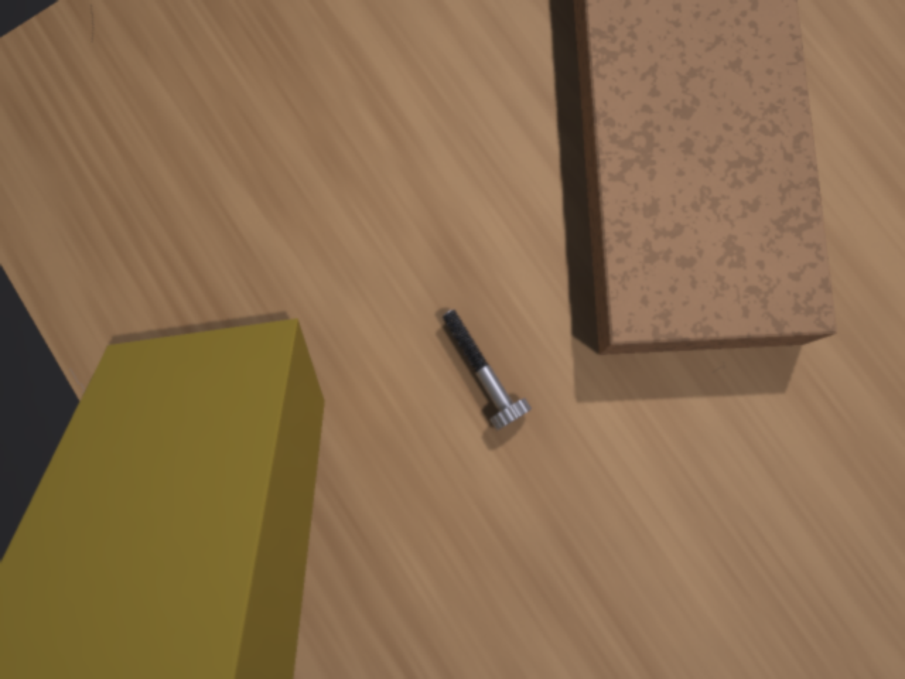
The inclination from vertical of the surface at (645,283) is 90°.
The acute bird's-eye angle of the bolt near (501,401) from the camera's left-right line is 59°.
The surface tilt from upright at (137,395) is 47°.
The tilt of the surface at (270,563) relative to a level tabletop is 90°.
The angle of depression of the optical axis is 81°.
